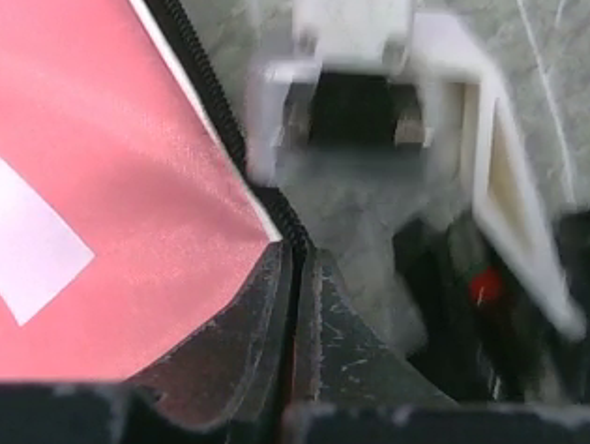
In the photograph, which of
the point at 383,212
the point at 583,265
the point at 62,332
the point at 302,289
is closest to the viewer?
the point at 302,289

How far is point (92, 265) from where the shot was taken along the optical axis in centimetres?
21.7

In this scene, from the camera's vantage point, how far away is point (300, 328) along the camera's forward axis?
102 millimetres

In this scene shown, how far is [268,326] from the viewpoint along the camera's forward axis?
0.102m

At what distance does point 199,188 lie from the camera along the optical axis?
8.63 inches

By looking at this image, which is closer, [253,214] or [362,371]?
[362,371]

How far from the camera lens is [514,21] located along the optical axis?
275mm

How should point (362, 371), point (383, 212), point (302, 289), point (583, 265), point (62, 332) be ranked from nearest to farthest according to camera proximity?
point (362, 371) → point (302, 289) → point (583, 265) → point (62, 332) → point (383, 212)

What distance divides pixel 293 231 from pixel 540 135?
0.110 m

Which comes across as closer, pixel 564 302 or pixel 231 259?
pixel 564 302

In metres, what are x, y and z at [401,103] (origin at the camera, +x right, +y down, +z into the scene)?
(0.018, -0.020, 0.124)

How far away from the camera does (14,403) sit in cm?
3.6

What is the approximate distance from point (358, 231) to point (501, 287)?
0.374ft

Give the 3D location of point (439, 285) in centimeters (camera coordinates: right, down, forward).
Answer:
(3.1, 1.4, 15.8)

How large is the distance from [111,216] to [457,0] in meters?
0.152

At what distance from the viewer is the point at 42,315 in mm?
215

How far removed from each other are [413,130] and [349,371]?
5.3 cm

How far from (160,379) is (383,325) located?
0.561ft

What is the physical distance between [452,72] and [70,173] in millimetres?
136

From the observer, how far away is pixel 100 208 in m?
0.219

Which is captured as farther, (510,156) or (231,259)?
(231,259)

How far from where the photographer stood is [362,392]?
79 millimetres

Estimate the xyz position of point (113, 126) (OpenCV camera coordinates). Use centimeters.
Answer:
(-5.4, -2.9, 22.2)
